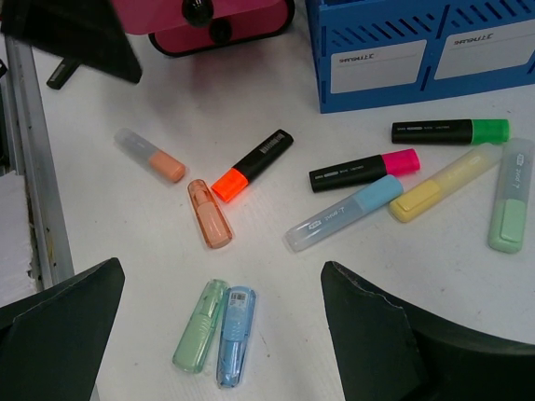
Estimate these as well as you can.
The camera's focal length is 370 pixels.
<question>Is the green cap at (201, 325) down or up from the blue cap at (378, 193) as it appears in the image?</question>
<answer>down</answer>
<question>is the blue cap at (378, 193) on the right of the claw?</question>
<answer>yes</answer>
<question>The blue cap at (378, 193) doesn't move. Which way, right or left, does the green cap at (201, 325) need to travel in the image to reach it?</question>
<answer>right</answer>
